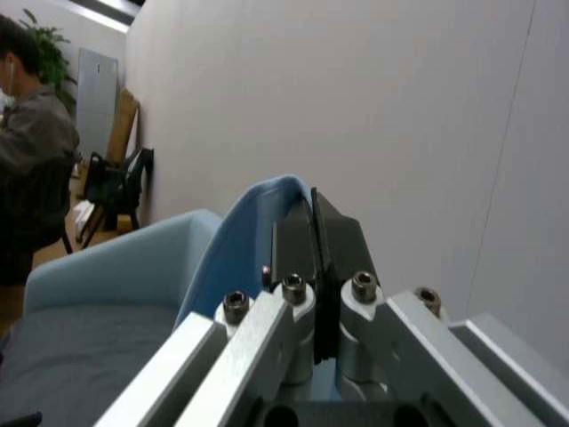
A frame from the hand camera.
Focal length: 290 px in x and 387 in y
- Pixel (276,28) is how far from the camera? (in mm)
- 1107 mm
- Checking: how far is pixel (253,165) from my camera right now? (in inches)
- 46.8 in
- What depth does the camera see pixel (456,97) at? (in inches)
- 22.6 in
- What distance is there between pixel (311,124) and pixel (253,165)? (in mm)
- 345 mm
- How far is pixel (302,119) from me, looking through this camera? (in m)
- 0.956 m
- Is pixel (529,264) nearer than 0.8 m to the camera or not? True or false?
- true
